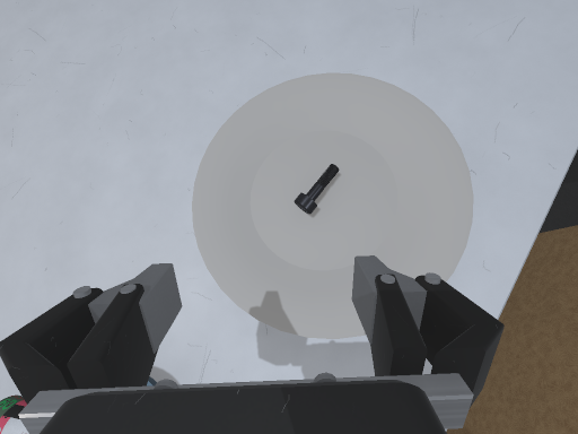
What is the fingertip distance to the plate at (359, 211) in metres? 0.137 m
How much more must the gripper move forward for its fingers to be level with the bolt in metres? 0.119 m
How far are the fingers' ends from the spot at pixel (449, 38) in metres? 0.303 m
How far must the end effector travel sideways and vertically to aim directly at the bolt in metres? 0.037 m right, then 0.010 m up
Fingertip proximity: the spot at pixel (261, 53) or the spot at pixel (544, 7)? The spot at pixel (261, 53)
